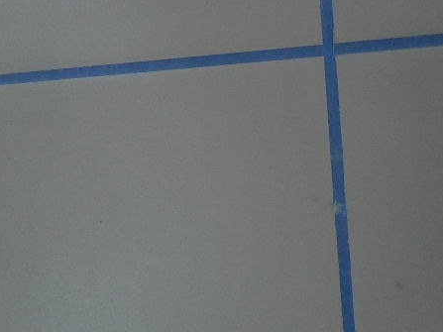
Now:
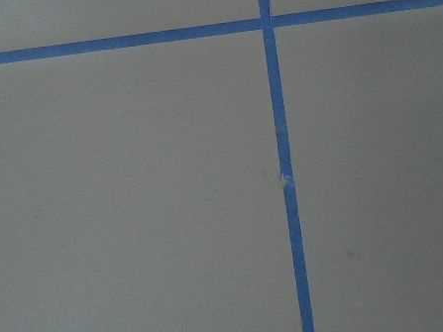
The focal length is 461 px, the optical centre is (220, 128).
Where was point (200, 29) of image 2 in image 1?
[261, 53]
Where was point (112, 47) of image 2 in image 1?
[175, 68]
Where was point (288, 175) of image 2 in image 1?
[341, 204]
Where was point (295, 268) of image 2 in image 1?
[342, 293]
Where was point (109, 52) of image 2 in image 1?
[172, 72]
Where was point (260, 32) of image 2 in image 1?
[321, 59]
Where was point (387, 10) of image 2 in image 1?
out of view
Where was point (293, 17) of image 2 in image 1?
[357, 45]
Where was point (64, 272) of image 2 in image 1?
[125, 274]
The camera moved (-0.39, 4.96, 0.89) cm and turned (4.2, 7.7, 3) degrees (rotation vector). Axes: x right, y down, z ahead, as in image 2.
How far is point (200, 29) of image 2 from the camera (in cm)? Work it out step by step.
In image 1: (261, 53)
Lens distortion: small
With the camera's turn undone = (261, 53) rotated by (-4.2, -7.7, -3) degrees = (196, 87)
Parallax in y = 87 - 29 = 58 px
Pixels from centre = 87 - 128 = -41 px
Depth = (focal length · move down - pixels from centre · move ahead) / parallax = (461 · 4.96 - (-41) · 0.89) / 58 = (2286.56 - (-36.49)) / 58 = 2323.05 / 58 = 40.1 cm
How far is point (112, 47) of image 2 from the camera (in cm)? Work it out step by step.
In image 1: (175, 68)
Lens distortion: small
With the camera's turn undone = (175, 68) rotated by (-4.2, -7.7, -3) degrees = (109, 105)
Parallax in y = 105 - 47 = 58 px
Pixels from centre = 105 - 128 = -23 px
Depth = (focal length · move down - pixels from centre · move ahead) / parallax = (461 · 4.96 - (-23) · 0.89) / 58 = (2286.56 - (-20.47)) / 58 = 2307.03 / 58 = 39.8 cm
